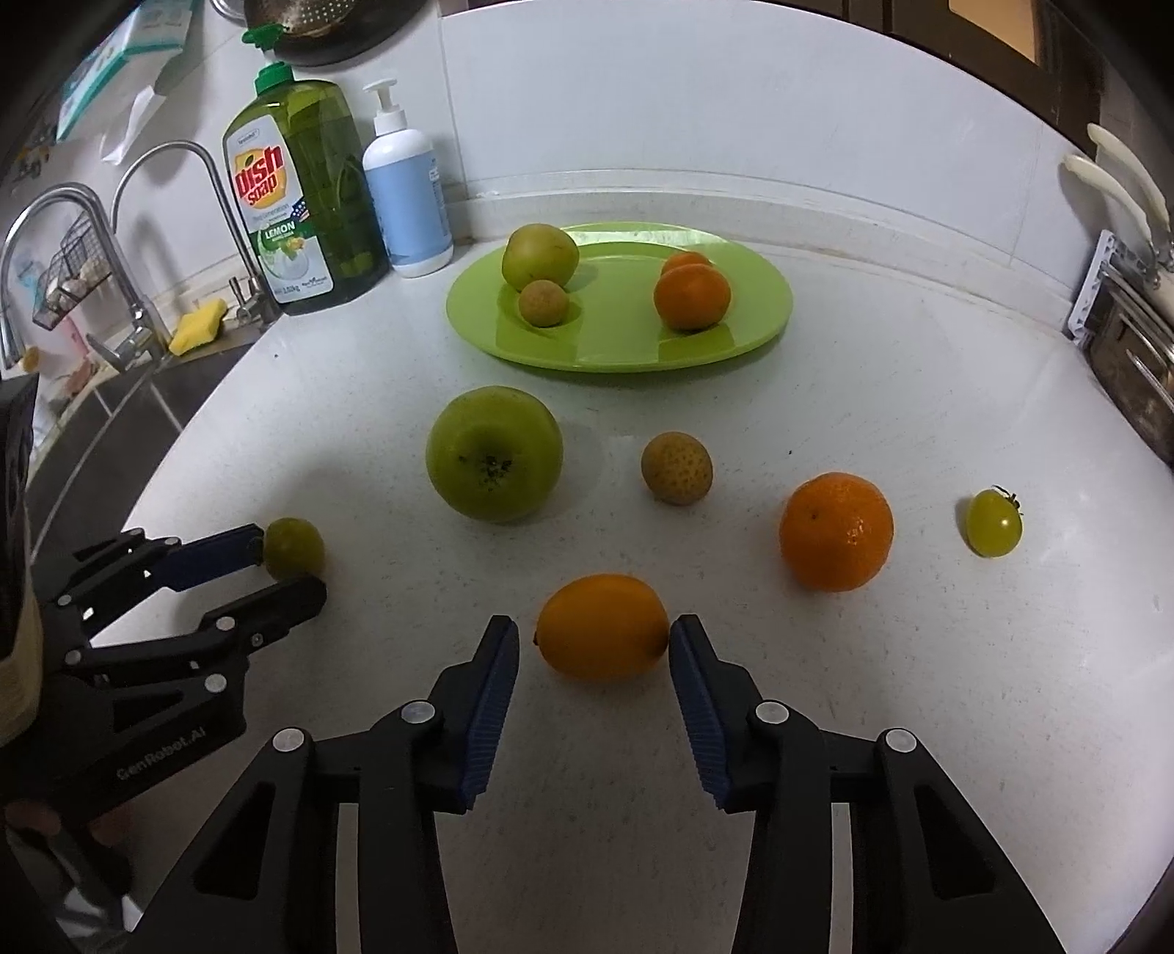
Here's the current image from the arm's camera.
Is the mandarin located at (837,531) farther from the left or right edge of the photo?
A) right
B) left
B) left
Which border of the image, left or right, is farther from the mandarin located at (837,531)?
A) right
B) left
B) left
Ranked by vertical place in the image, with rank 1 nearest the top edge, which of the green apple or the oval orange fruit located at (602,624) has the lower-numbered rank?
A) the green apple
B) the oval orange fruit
A) the green apple
